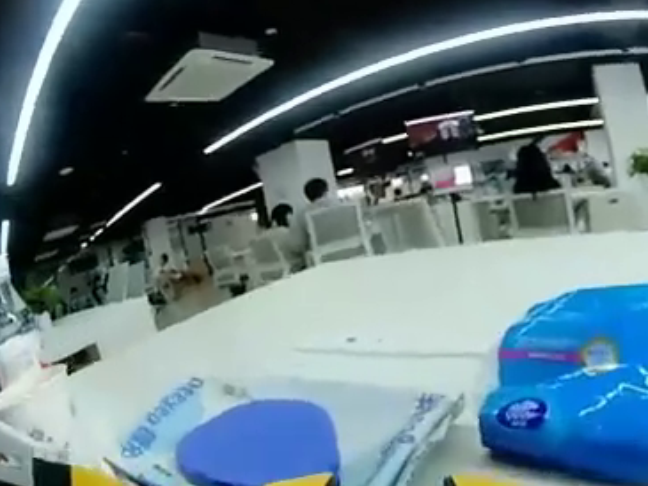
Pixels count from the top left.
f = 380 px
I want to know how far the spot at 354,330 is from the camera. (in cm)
40.5
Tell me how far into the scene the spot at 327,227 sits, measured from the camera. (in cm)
311.7
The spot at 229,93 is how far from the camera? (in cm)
372.4
